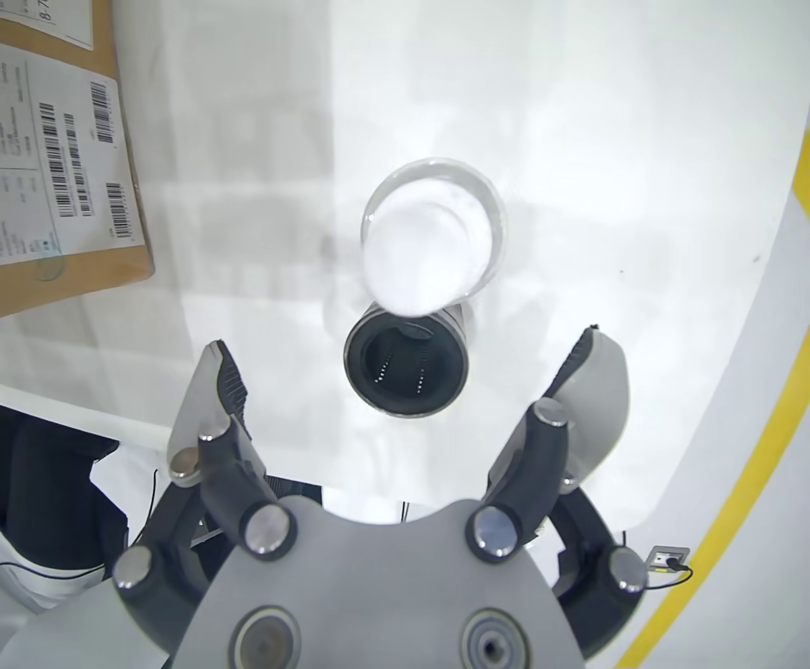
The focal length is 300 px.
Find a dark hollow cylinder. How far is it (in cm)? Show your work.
Pixel: (405, 374)
Endpoints: (343, 360), (467, 362)
Span in the image = √((467 − 343)² + (362 − 360)²) = 124 px
Physical span ≈ 5.1 cm
Depth = focal length × physical span / span in the image = 300 × 5.1 / 124 = 12.3 cm
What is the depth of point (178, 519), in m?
0.071
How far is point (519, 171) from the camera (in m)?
0.150
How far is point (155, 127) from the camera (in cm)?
17.5
